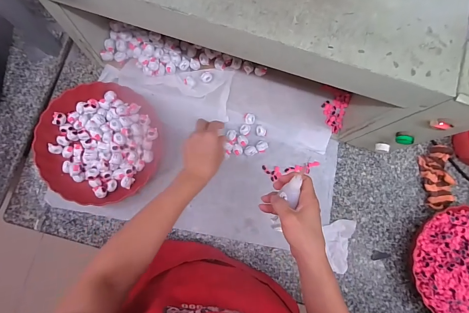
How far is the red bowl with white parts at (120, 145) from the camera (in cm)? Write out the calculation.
Opposite edges: (31, 144), (163, 144)
Physical size ≈ 27.2 cm
Size in the image = 163 − 31 = 132 px
Focal length ≈ 280 px
Depth = focal length × physical size / size in the image = 280 × 27.2 / 132 = 57.7 cm
